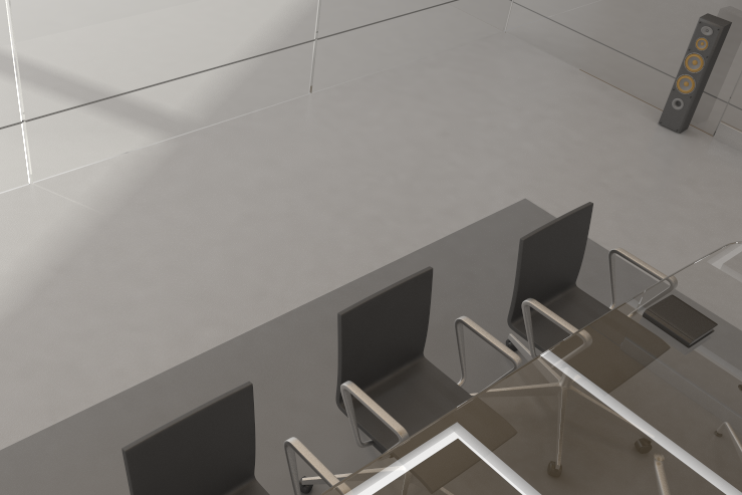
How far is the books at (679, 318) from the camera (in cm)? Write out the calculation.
Opposite edges: (655, 303), (705, 337)
True size ≈ 20.1 cm
Size in the image = √((705 - 655)² + (337 - 303)²) = 60 px
Focal length ≈ 890 px
Depth = focal length · true size / size in the image = 890 · 20.1 / 60 = 298.1 cm
